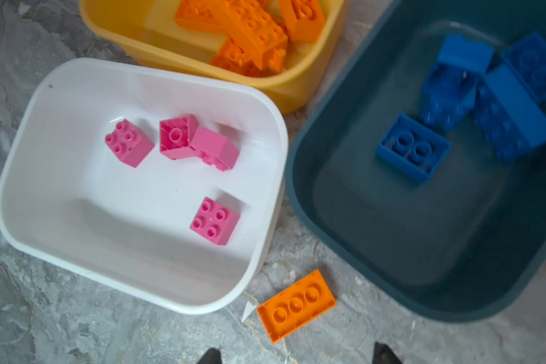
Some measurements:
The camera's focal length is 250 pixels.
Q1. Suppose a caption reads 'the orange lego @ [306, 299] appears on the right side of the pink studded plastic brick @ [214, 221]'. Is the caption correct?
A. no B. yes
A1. B.

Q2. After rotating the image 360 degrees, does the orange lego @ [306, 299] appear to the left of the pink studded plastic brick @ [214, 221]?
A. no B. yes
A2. A.

